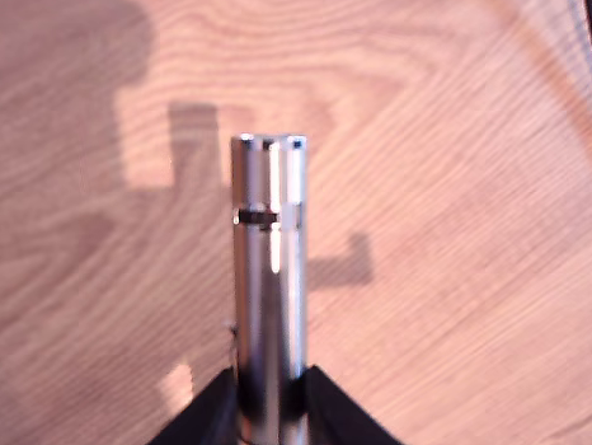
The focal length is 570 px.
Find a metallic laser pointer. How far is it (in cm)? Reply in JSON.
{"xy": [268, 163], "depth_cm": 10.7}
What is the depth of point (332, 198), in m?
0.216
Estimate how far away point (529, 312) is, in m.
0.233
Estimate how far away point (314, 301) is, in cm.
21.4
